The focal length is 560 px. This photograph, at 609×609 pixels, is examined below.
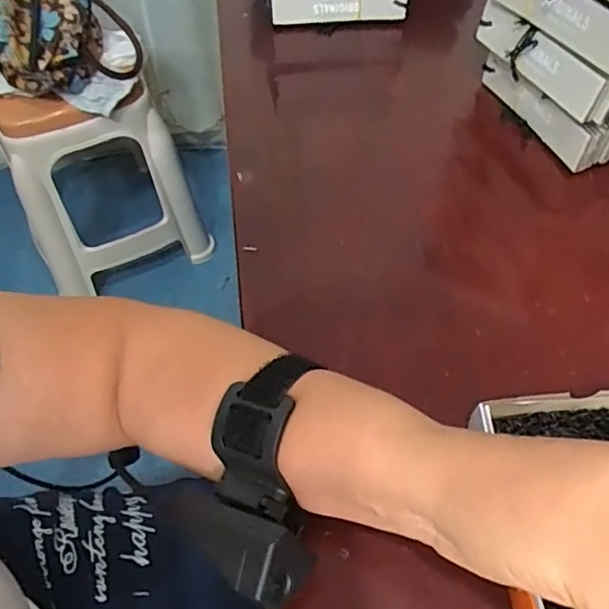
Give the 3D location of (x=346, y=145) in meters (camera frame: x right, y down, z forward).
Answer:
(0.052, -0.199, 0.701)

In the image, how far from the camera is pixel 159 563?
0.459m

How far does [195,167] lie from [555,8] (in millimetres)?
1207

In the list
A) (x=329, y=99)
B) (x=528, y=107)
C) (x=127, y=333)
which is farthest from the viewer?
(x=329, y=99)

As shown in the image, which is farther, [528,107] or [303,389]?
[528,107]

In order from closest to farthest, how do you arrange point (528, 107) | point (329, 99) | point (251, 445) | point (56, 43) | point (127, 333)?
point (251, 445) < point (127, 333) < point (528, 107) < point (329, 99) < point (56, 43)

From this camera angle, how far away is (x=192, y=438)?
10.49 inches

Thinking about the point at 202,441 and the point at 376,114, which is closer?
the point at 202,441

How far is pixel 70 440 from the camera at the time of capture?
0.952 ft

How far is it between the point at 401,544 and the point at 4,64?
3.035 feet

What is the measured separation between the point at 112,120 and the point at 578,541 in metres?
0.967

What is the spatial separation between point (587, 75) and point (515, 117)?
0.287 feet

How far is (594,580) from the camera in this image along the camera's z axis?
0.161 m

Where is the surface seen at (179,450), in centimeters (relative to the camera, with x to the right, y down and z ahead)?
(-6.3, 7.3, 28.0)

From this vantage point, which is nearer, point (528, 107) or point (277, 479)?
point (277, 479)

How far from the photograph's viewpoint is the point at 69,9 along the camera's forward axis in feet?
2.963

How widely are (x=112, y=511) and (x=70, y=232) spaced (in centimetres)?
75.3

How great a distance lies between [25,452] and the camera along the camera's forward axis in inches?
11.08

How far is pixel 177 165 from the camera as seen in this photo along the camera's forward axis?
1156 mm

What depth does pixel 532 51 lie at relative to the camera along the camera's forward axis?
40.9 centimetres

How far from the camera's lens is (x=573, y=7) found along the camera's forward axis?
1.191ft

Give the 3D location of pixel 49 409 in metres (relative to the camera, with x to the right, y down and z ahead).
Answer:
(-0.128, 0.053, 0.277)

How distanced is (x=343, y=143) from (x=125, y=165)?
898 mm
